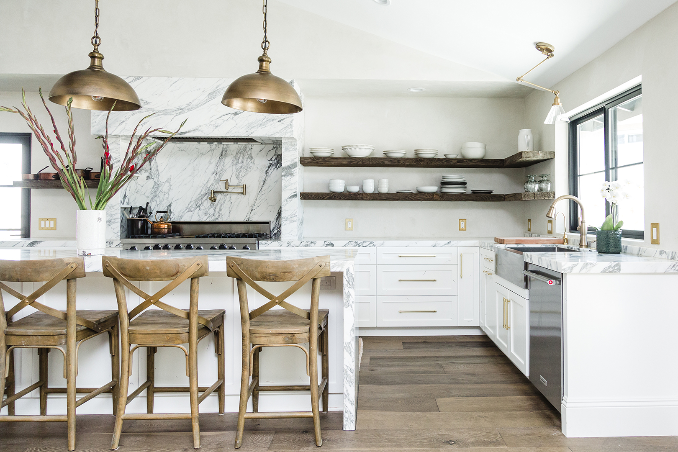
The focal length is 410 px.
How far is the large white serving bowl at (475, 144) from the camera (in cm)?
398.2
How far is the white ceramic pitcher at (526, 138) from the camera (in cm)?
371.1
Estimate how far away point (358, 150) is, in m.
3.96
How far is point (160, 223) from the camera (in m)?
3.92
